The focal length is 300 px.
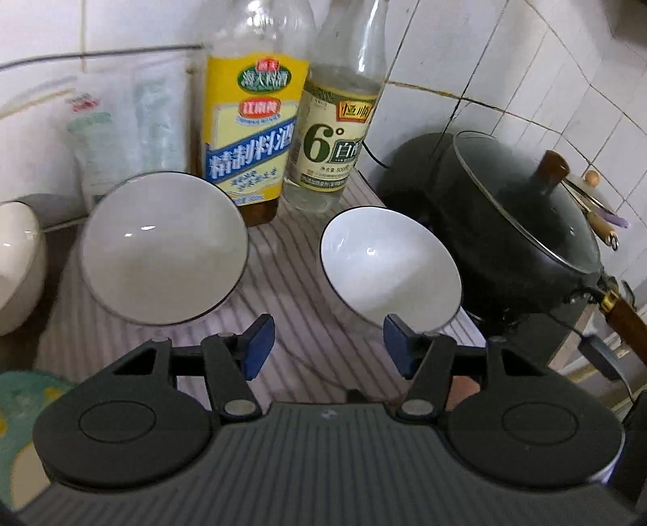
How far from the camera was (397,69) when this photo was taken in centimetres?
29.6

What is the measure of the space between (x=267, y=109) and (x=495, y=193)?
0.781 feet

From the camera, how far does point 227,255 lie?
8.15 inches

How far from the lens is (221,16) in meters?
0.163

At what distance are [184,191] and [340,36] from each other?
0.182m

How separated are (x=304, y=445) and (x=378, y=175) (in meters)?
0.417

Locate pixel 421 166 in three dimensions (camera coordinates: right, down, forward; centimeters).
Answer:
(14.6, -12.6, 42.8)

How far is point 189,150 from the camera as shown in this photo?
0.234 meters

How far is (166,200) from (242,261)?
0.279 ft

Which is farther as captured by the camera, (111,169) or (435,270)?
(435,270)

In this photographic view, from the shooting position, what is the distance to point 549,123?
54.1 cm

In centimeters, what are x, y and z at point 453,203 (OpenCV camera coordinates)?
(13.8, -4.9, 29.8)

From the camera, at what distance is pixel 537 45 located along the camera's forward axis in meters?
0.329

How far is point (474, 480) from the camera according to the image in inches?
1.41

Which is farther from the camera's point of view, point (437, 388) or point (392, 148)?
point (392, 148)

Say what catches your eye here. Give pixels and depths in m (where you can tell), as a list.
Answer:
- teal patterned plate (20, 405)
- black lidded pan (522, 227): 0.241 m
- white packet (125, 121): 0.184 m

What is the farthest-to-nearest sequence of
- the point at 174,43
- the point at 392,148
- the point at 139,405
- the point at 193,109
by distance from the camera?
the point at 392,148
the point at 193,109
the point at 174,43
the point at 139,405

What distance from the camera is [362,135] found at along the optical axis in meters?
0.266
